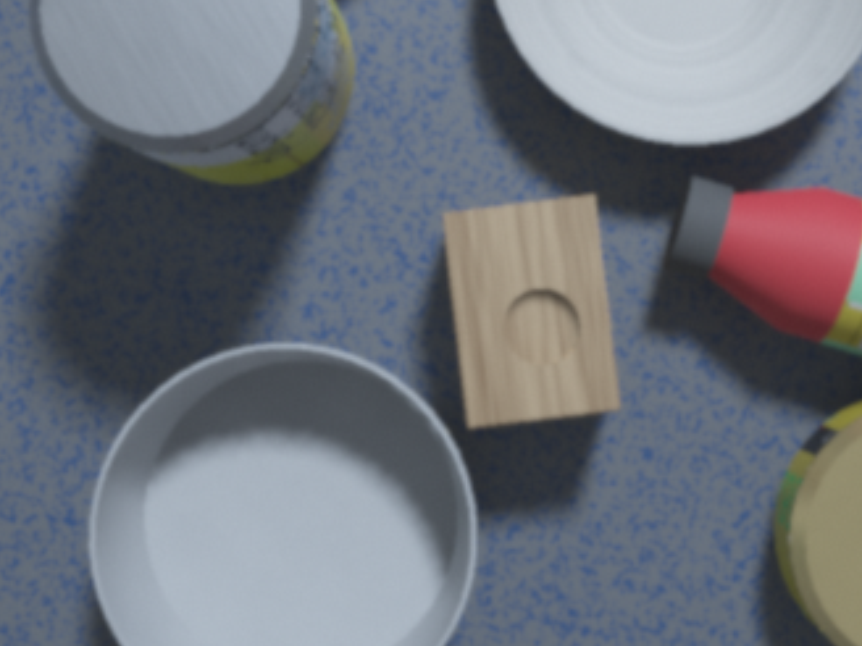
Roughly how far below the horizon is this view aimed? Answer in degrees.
approx. 87 deg

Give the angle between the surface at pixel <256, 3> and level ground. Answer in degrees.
approx. 0 deg

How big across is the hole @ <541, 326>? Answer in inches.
approx. 1 inch

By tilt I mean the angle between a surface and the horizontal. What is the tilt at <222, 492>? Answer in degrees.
approx. 0 deg

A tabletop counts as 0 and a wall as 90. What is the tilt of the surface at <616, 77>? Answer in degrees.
approx. 39 deg

